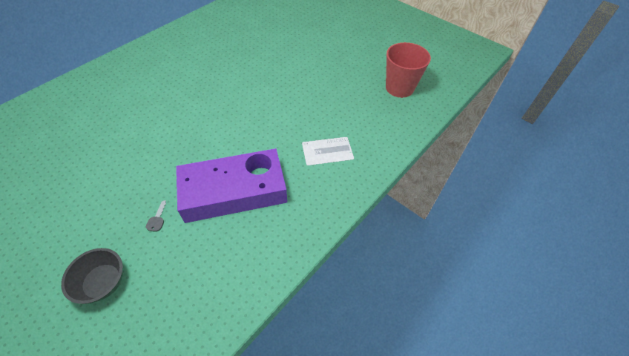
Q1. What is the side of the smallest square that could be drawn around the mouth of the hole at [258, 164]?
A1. 4.3 cm

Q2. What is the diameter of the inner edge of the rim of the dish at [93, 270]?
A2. 6.9 cm

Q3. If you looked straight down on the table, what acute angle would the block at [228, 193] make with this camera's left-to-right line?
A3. 14 degrees

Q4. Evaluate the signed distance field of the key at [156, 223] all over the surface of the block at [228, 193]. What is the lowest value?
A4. 2.7 cm

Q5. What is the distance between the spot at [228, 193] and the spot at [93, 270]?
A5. 21.7 cm

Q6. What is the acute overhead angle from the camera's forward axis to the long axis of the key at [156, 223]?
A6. 6 degrees

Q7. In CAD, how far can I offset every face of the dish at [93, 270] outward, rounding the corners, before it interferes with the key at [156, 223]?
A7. 5.7 cm

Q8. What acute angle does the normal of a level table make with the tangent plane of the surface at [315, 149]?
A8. 90 degrees

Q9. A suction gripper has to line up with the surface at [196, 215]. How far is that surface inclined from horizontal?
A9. 90 degrees

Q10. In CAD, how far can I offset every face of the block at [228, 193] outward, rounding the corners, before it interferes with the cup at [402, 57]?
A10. 27.8 cm

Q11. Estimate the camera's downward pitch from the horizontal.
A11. 54 degrees

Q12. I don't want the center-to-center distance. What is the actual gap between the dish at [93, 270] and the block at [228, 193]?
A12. 9.5 cm

